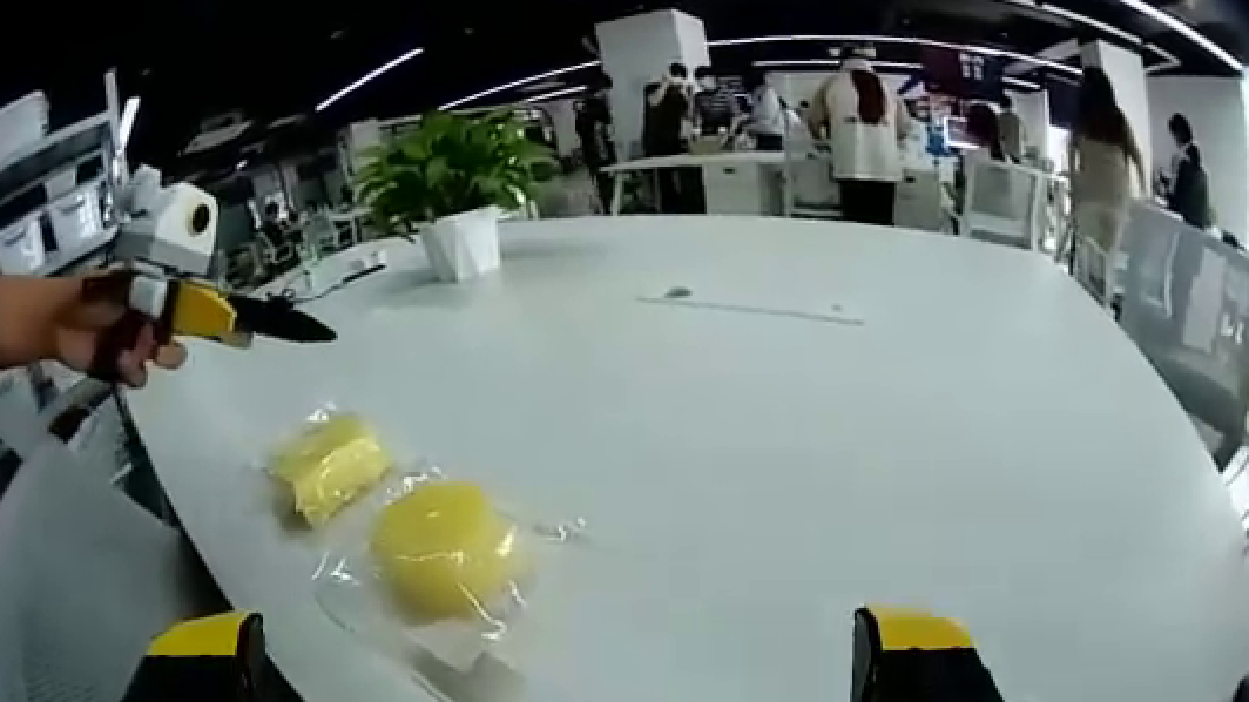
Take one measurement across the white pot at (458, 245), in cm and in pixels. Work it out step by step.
Real size ≈ 13.2 cm
Edge pixels: (428, 256), (496, 237)
Apparent size = sqrt((496 - 428)^2 + (256 - 237)^2) = 71 px
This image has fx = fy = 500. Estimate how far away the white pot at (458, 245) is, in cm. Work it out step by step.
Distance from the camera = focal length * real size / apparent size = 500 * 13.2 / 71 = 93.0 cm
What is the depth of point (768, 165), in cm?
271.9
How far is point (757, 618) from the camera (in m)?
0.216
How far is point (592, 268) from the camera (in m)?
0.810
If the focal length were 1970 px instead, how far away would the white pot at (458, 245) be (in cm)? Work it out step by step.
Distance from the camera = focal length * real size / apparent size = 1970 * 13.2 / 71 = 366.3 cm
